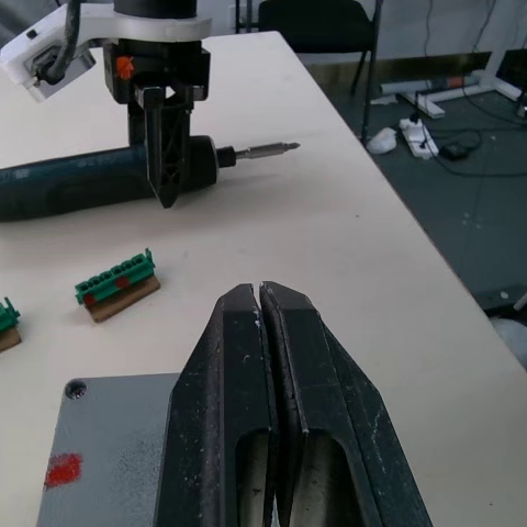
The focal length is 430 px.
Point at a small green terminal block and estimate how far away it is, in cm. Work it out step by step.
Location: (135, 269)
Endpoints: (77, 299), (152, 261)
Size in the image = √((152 - 77)² + (299 - 261)²) = 84 px
True size ≈ 4.6 cm
Depth = focal length × true size / size in the image = 430 × 4.6 / 84 = 23.5 cm
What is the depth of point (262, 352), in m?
0.069
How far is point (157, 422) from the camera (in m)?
0.141
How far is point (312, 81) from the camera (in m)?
0.438
